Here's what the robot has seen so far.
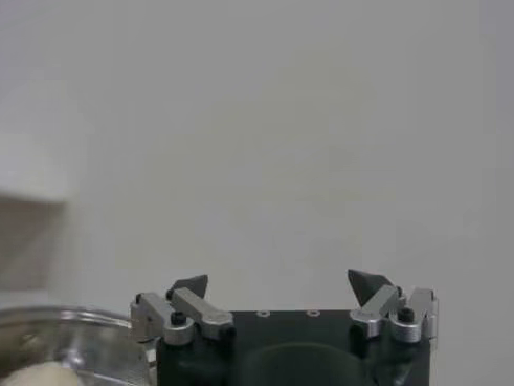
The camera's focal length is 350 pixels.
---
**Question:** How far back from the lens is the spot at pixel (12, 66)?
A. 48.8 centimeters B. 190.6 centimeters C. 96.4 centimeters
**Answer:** C

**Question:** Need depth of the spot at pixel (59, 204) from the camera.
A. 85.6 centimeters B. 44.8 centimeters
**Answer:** A

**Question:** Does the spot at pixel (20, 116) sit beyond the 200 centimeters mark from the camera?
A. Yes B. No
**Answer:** B

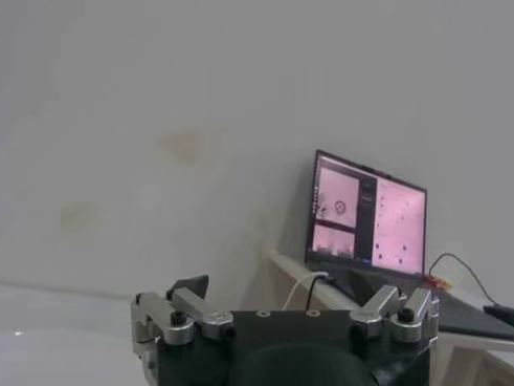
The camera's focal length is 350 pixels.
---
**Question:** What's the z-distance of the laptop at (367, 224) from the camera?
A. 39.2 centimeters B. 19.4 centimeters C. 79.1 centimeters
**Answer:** C

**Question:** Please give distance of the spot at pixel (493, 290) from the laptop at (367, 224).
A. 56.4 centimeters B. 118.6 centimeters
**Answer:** A

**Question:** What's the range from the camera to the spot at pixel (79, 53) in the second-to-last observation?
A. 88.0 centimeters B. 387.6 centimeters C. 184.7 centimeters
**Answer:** A

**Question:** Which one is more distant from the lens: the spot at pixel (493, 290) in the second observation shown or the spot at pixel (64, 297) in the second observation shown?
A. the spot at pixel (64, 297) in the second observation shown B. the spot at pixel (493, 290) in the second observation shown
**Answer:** B

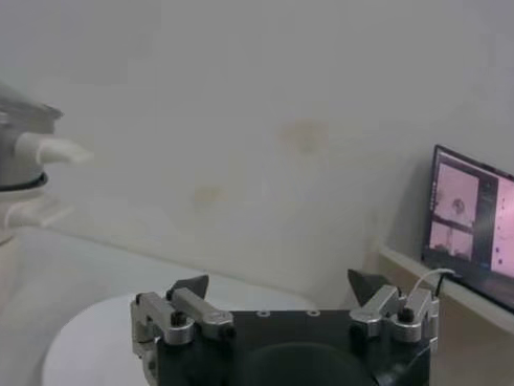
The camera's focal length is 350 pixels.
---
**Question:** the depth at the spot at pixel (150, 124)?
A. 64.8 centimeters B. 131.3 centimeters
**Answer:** A

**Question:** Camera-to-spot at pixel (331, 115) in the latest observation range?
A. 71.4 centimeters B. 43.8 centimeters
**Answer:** A

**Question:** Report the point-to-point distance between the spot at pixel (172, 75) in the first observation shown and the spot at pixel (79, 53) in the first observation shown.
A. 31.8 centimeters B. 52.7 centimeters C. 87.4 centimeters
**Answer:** A

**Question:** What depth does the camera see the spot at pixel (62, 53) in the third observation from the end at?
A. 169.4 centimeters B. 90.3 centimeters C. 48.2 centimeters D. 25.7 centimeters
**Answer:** B

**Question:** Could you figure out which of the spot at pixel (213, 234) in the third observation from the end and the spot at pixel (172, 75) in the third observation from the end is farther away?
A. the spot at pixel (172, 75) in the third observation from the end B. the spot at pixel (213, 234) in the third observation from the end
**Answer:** A

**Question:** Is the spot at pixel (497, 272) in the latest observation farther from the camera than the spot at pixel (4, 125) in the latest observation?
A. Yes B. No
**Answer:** A

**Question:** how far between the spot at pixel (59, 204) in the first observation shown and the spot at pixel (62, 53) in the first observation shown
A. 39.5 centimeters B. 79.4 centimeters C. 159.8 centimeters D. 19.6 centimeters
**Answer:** A

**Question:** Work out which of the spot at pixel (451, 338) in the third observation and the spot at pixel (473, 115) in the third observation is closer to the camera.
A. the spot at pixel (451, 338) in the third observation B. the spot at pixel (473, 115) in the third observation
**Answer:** A

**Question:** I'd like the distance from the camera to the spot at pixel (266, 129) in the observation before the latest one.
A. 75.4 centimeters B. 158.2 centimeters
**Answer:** A

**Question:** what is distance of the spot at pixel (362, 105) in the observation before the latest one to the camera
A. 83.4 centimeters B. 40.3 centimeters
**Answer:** A

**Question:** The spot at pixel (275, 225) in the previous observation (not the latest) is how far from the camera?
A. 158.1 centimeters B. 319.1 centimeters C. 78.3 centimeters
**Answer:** C

